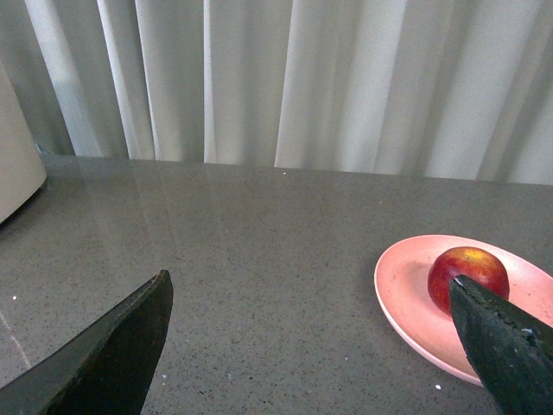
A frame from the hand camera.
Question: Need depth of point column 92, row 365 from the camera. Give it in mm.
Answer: 65 mm

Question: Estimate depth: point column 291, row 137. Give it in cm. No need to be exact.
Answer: 70 cm

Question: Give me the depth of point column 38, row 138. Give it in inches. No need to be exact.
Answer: 31 in

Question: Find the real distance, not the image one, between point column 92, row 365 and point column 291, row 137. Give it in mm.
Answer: 663 mm

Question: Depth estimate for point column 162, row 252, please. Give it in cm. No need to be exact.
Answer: 50 cm

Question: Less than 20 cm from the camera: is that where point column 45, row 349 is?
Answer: no

